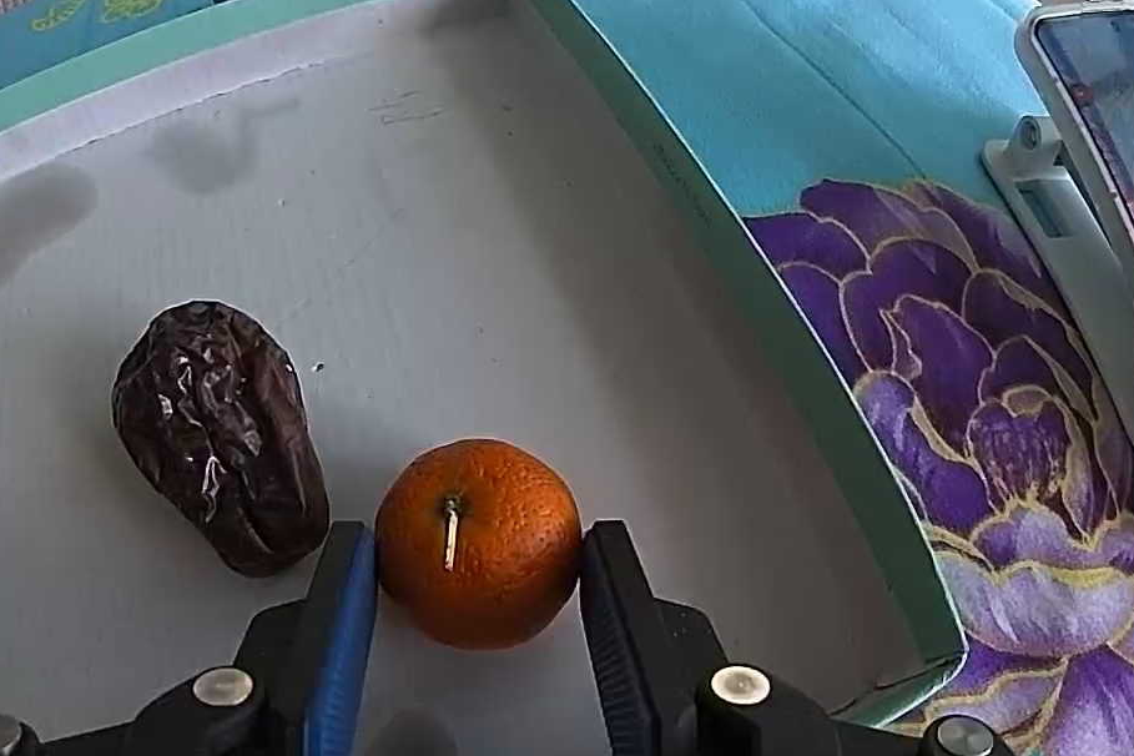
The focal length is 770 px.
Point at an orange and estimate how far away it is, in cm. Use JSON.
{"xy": [477, 528], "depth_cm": 11.5}
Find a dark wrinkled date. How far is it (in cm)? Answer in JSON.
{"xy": [207, 393], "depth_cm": 13.6}
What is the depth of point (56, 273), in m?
0.197
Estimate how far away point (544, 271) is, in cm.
18.1
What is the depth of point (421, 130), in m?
0.212
